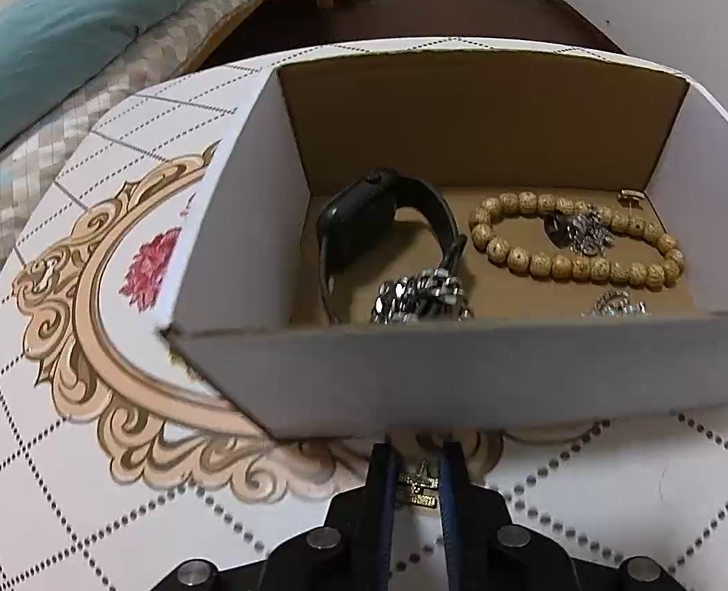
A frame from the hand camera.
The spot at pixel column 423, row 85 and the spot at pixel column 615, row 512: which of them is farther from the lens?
the spot at pixel column 423, row 85
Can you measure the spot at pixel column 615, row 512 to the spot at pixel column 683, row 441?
approx. 3.8 cm
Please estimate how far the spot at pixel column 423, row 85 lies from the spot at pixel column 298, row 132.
approx. 5.4 cm
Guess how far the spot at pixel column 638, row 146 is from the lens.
approx. 15.5 cm
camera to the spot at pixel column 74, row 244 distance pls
approx. 21.6 cm
